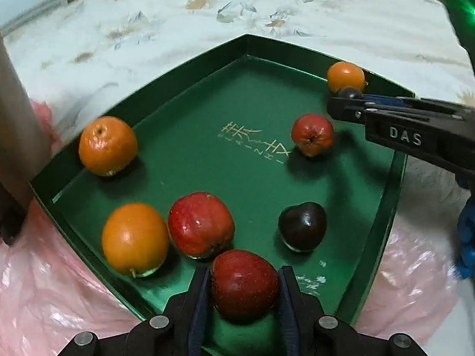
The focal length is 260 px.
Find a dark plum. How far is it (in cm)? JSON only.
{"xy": [301, 225], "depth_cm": 12.8}
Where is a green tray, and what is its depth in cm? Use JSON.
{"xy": [165, 93], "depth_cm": 22.1}
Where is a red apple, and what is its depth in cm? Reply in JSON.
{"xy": [245, 290], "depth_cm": 10.2}
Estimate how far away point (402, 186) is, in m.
0.174
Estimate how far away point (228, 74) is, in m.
0.261
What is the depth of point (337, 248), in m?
0.145
